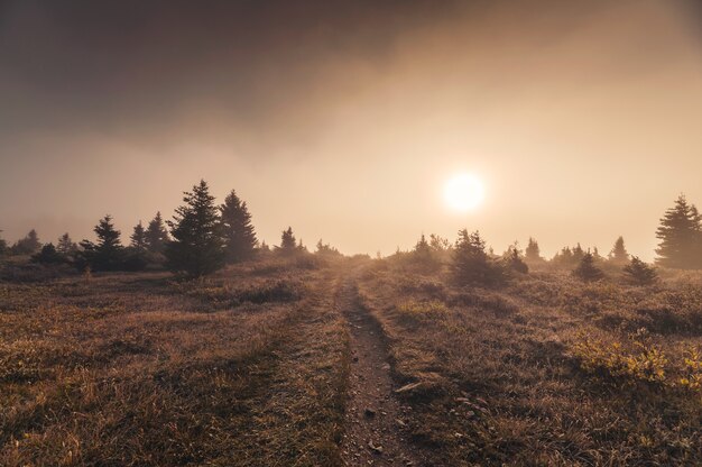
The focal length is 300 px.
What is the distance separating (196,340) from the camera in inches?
498

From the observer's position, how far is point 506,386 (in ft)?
29.8

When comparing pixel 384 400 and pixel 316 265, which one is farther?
pixel 316 265

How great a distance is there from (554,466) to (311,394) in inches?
231

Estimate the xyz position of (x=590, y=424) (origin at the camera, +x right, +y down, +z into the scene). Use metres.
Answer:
(5.78, 4.62, 7.17)

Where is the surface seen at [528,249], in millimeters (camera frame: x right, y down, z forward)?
(36272, 3318, 60562)

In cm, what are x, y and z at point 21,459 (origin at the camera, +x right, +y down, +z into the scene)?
(-640, 439, 577)

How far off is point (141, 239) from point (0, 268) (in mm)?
25468

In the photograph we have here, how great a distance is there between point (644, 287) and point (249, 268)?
37579mm

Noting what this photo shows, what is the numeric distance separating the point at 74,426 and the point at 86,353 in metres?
5.54

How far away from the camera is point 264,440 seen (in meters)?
6.81

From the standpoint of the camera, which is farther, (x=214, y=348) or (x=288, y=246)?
(x=288, y=246)

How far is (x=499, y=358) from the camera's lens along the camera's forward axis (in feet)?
36.4

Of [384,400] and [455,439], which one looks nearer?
[455,439]

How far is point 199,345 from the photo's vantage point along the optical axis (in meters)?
12.1

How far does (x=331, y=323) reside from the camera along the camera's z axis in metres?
16.0

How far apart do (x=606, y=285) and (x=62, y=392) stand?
30511mm

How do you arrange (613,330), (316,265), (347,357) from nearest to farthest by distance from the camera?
(347,357) < (613,330) < (316,265)

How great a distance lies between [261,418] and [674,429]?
9.79m

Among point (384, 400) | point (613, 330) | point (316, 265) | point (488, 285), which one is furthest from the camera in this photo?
point (316, 265)

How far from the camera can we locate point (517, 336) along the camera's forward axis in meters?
13.6

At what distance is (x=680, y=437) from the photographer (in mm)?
6676

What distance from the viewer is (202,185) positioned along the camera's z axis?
30719mm
